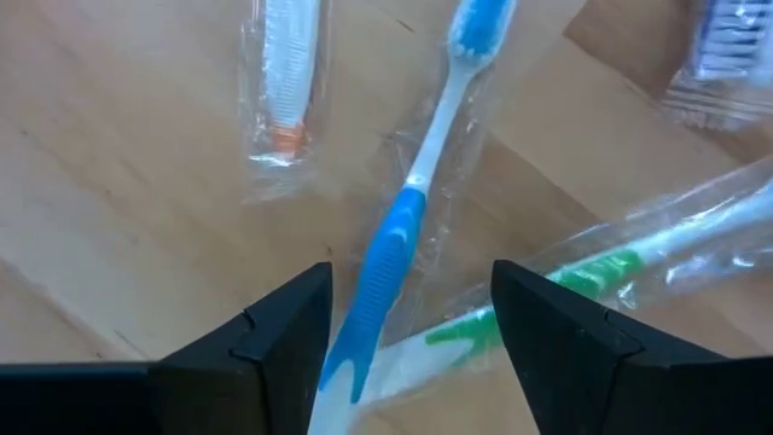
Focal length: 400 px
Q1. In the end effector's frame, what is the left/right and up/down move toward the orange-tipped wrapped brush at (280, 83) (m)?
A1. 0.039 m left; 0.051 m up.

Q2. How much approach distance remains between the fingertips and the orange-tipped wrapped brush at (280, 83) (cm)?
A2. 1.7 cm.

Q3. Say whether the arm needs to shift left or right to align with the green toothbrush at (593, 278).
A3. Right.

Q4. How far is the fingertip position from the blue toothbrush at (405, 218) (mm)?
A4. 19 mm.

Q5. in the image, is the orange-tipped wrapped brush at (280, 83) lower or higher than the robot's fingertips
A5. Higher.

